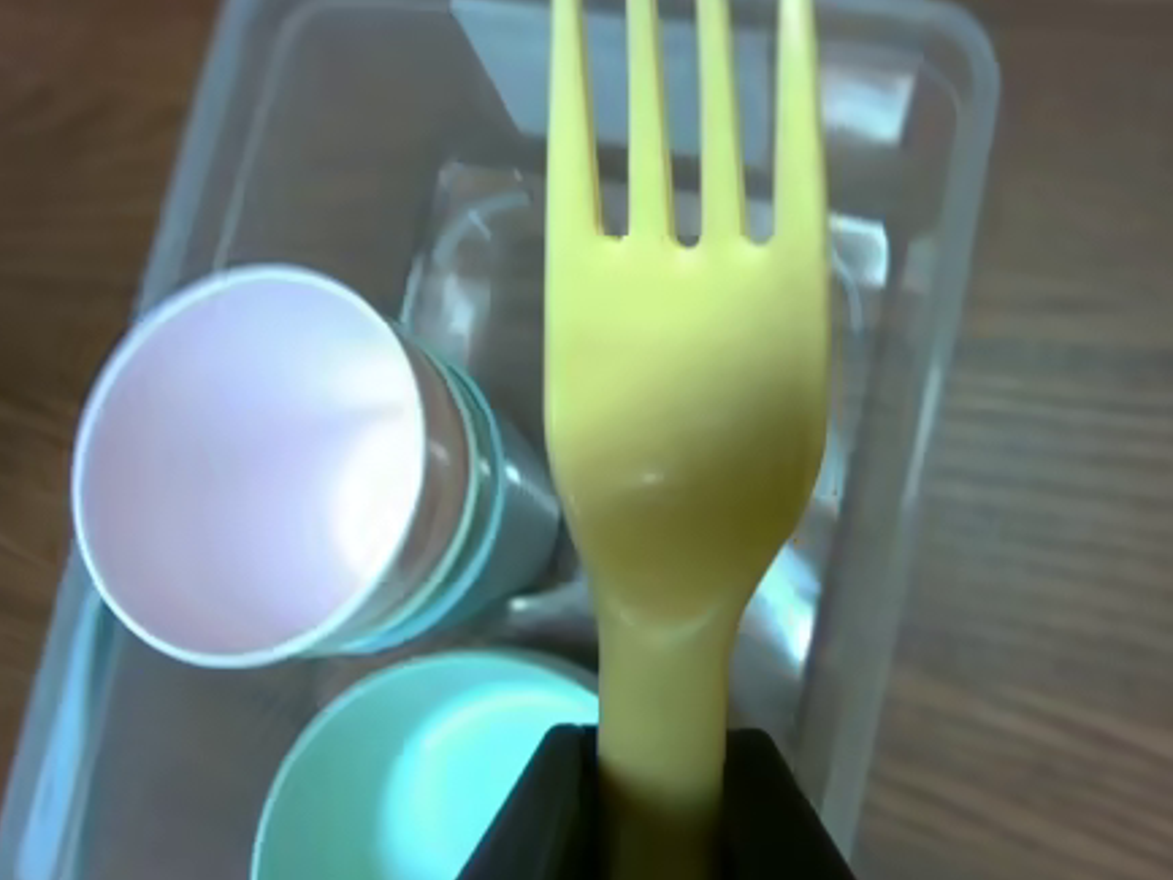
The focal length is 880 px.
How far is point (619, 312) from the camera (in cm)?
8.3
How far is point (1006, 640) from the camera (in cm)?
25.9
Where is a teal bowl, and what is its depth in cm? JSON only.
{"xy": [407, 759], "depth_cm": 26.2}
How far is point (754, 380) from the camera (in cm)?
8.2
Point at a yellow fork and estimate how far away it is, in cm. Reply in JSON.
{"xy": [684, 326], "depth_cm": 8.2}
